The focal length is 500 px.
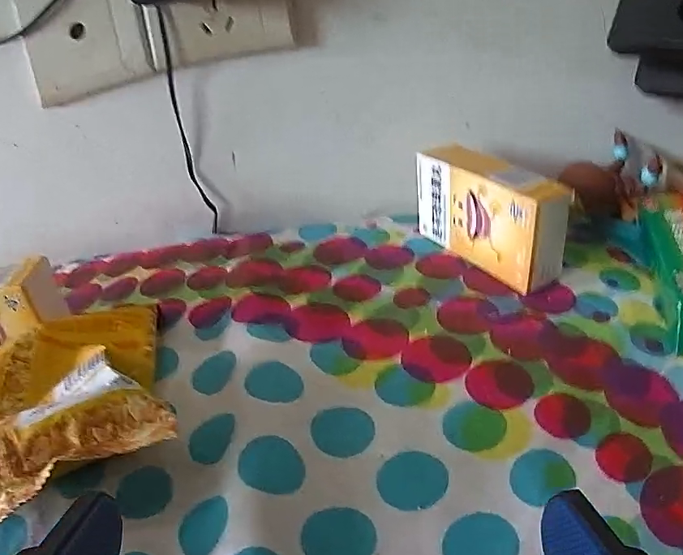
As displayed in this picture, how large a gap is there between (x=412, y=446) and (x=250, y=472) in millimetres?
58

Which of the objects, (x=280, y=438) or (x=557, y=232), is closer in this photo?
(x=280, y=438)

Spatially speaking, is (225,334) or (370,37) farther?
(370,37)

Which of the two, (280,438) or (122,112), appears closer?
(280,438)

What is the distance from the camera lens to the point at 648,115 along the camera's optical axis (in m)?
0.284

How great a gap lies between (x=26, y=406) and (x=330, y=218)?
0.222 metres

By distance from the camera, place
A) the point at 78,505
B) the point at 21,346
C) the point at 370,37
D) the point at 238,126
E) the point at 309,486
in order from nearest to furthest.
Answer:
1. the point at 78,505
2. the point at 309,486
3. the point at 21,346
4. the point at 370,37
5. the point at 238,126

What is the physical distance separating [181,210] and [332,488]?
0.752 ft

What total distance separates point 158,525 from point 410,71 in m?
0.267

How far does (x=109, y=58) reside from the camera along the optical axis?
258mm

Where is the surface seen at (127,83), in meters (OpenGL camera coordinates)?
(-0.130, 0.124, -0.274)

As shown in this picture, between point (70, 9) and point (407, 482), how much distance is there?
0.309 m

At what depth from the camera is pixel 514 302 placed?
0.766 ft

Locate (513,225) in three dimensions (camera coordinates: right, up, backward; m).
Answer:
(0.082, 0.026, -0.228)

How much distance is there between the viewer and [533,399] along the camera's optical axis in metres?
0.181

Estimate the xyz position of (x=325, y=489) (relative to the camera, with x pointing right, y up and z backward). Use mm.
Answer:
(-5, -72, -158)

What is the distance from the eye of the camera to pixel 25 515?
0.155m

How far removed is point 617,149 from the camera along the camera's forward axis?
0.291m

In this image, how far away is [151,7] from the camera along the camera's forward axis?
242 mm

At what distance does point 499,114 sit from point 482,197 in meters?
0.086

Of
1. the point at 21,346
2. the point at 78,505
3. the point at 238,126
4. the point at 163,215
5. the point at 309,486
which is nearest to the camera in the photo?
the point at 78,505

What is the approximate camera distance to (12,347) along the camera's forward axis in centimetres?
18.7

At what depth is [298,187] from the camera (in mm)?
318
